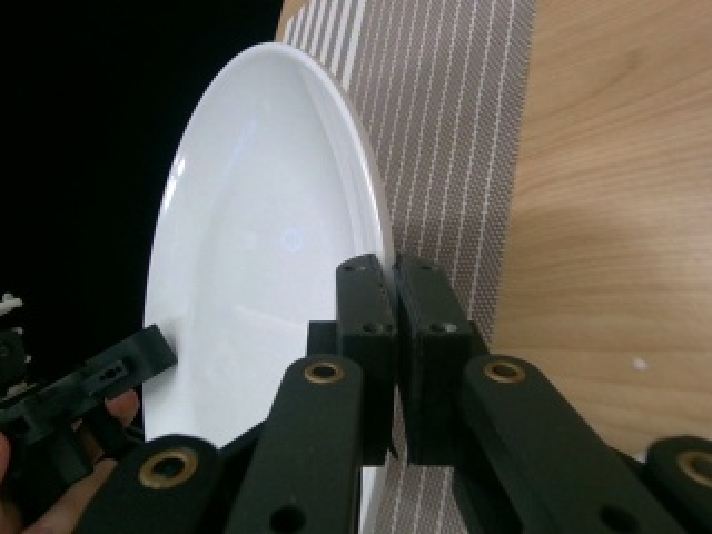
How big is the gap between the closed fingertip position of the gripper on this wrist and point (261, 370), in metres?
0.09

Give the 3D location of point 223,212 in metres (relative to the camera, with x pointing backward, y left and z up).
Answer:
(-0.225, 0.062, 0.026)

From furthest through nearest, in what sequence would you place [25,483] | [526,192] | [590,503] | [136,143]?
[136,143]
[25,483]
[526,192]
[590,503]

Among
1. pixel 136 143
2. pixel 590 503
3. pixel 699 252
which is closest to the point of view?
pixel 590 503

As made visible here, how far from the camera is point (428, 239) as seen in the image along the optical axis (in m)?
0.24

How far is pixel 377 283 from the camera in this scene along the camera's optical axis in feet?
0.30

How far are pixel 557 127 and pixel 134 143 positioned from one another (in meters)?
1.01

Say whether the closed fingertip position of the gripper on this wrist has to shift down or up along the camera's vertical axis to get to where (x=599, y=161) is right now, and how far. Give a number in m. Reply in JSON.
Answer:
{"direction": "up", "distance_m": 0.044}

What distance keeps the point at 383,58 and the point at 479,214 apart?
15.3cm

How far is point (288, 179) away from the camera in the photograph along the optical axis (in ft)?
0.61

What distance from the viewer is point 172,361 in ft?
0.76

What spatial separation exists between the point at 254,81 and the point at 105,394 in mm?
165

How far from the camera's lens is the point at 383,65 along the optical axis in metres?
0.31

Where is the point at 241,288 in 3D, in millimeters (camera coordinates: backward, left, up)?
(-205, 49, -9)

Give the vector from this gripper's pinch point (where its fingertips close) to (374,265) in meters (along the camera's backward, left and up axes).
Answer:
(0.015, 0.003, 0.007)

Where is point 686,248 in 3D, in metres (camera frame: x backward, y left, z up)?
(-0.145, -0.098, 0.006)

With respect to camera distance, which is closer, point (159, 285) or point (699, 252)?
point (699, 252)

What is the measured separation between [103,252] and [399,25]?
95.0 cm

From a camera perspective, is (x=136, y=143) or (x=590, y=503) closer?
(x=590, y=503)

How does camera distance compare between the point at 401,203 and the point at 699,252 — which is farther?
the point at 401,203

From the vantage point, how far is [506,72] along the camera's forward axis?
222 millimetres

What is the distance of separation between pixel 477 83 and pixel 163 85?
94.6 centimetres

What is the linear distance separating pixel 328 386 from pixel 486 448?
2.2 centimetres

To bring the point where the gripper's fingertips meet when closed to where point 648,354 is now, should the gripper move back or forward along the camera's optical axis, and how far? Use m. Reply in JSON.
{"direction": "forward", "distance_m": 0.034}

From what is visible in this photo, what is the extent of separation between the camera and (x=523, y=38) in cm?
21.8

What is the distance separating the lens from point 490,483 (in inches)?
2.61

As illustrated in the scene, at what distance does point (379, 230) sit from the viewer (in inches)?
4.10
